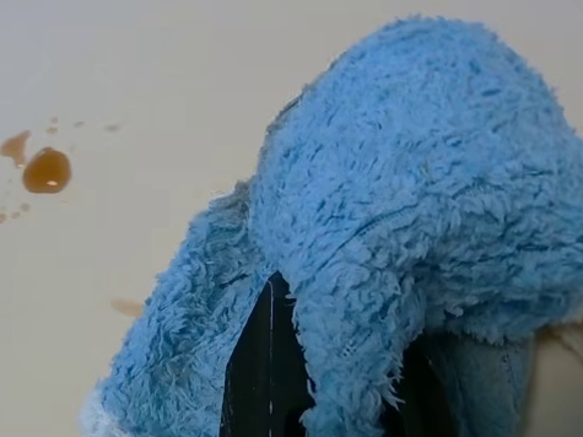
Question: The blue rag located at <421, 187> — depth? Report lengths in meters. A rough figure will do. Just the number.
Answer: 0.08

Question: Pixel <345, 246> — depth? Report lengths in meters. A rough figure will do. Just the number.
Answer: 0.08

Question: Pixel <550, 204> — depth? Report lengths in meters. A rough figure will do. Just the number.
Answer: 0.08

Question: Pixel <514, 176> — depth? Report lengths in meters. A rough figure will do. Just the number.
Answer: 0.08

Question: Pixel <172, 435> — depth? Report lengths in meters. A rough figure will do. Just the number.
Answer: 0.10

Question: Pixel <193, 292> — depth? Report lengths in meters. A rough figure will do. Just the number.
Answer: 0.11

